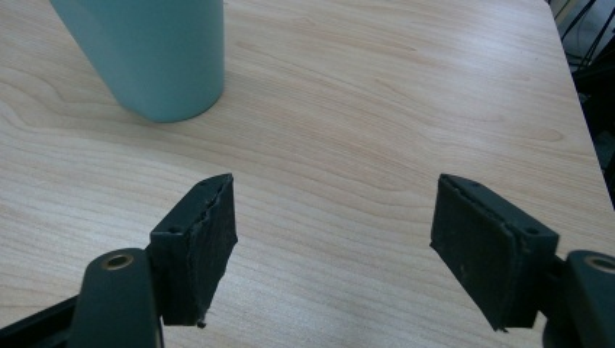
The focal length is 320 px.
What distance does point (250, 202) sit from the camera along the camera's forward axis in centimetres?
17.0

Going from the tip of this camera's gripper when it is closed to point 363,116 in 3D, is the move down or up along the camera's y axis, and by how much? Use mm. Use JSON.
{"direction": "up", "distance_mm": 46}

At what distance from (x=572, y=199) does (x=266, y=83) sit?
0.691 ft

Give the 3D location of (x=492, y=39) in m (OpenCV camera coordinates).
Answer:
(0.174, -0.125, 0.293)

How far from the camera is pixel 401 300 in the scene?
0.15 meters

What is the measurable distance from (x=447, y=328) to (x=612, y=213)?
136mm

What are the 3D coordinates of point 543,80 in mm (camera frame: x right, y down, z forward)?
(198, -78, 262)

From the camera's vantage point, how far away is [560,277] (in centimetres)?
6.3

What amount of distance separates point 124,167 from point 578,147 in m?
0.29

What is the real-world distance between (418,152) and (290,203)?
90 millimetres

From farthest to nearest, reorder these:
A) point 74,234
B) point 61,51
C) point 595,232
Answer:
point 61,51, point 595,232, point 74,234

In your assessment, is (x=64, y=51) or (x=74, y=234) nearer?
(x=74, y=234)

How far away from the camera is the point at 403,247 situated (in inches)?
6.37

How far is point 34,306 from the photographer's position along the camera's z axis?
131mm

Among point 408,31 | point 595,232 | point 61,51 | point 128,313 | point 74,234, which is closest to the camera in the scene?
point 128,313

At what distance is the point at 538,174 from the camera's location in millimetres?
200

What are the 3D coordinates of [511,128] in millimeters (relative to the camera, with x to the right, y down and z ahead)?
(146, -32, 223)

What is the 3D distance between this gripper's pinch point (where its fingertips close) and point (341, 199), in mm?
64

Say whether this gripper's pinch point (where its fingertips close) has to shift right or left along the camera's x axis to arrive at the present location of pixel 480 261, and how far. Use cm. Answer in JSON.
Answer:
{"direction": "right", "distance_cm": 3.4}

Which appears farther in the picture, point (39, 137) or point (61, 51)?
point (61, 51)

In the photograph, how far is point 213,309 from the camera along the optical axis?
137 millimetres

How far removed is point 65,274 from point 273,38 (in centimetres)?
21.5

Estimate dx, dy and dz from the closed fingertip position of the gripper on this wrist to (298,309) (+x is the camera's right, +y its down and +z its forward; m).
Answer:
(-0.013, 0.054, 0.027)

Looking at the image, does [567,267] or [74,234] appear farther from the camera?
[74,234]

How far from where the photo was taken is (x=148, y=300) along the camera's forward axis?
5.4cm

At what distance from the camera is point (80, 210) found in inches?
6.20

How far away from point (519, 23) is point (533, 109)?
0.14 metres
